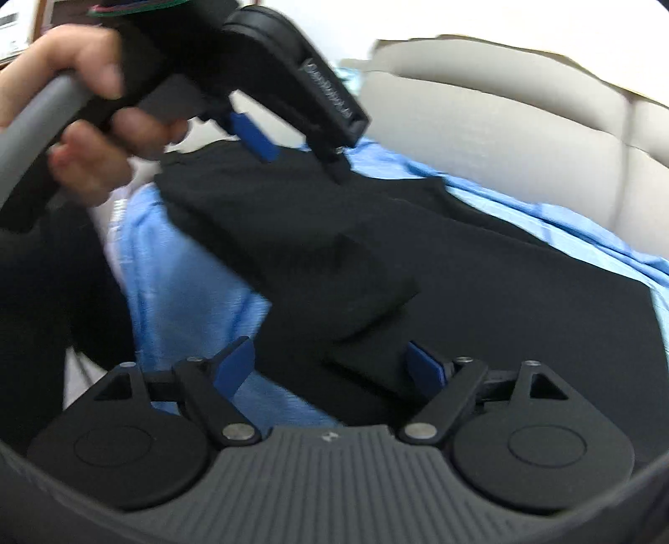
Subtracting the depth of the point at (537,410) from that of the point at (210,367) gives 1.5 inches.
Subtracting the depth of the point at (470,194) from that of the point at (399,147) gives 7.4 inches.
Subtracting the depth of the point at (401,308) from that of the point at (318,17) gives 33.2 inches.
